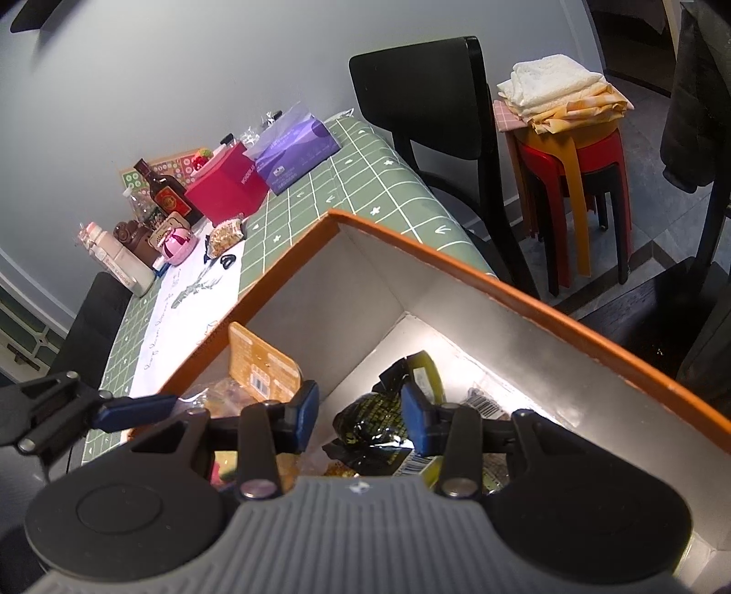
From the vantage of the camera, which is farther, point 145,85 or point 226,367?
point 145,85

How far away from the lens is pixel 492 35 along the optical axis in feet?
2.255

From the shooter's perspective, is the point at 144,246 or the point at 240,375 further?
the point at 144,246

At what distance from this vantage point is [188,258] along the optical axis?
710 millimetres

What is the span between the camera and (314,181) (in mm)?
561

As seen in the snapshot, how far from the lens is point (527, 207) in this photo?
2.977 feet

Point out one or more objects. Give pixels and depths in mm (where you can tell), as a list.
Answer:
- black chair (434, 100): 427 mm
- dark wrapped packet (372, 425)

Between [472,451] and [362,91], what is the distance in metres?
0.724

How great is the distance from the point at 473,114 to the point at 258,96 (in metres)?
0.619

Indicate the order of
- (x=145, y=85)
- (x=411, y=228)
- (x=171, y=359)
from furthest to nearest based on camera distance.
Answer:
(x=145, y=85) > (x=171, y=359) > (x=411, y=228)

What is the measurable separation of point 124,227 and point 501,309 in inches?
40.84

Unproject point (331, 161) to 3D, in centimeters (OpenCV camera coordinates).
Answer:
(-5.4, -26.4, 57.9)

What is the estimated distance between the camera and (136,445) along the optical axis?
6.5 cm

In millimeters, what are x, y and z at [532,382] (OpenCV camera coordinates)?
(89, 39, 158)

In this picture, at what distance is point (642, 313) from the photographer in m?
0.435

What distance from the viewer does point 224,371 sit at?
21.1 cm

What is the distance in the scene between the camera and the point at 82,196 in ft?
2.486

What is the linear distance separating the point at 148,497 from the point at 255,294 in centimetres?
16.4
